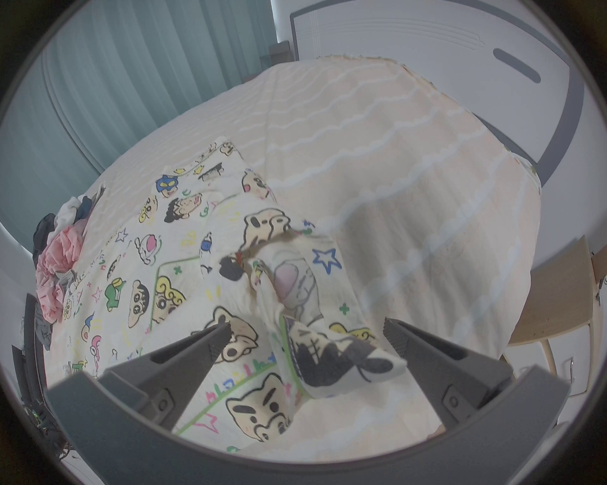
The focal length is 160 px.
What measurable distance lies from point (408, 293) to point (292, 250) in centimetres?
10.1

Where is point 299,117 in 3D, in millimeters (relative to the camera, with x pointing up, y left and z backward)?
(251, 7, -279)

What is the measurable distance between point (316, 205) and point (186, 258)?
14.3 centimetres

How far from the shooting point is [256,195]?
0.157 m

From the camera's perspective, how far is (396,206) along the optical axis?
0.512 feet

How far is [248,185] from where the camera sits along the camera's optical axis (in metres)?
0.162

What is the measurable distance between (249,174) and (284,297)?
5.66 inches

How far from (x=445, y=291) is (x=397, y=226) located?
75 millimetres

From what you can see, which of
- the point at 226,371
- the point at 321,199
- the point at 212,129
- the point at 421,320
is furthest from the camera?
the point at 212,129

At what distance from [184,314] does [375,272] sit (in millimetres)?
154

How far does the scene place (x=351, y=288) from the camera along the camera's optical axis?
12.1cm

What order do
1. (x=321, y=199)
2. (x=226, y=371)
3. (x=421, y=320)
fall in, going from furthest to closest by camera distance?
(x=321, y=199) > (x=421, y=320) > (x=226, y=371)

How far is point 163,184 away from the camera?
210 mm

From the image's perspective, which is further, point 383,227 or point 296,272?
point 383,227

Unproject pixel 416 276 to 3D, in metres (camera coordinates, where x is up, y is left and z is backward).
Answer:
(-0.029, -0.097, -0.121)

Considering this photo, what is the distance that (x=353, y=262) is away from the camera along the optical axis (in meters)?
0.133

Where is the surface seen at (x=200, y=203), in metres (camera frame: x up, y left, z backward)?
(0.049, 0.128, -0.181)

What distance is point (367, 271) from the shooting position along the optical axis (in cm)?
12.8

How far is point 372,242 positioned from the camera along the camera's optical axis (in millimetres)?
139

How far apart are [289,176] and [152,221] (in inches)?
8.29

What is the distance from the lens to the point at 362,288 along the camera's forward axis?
12.2 centimetres

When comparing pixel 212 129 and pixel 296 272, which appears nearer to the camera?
pixel 296 272
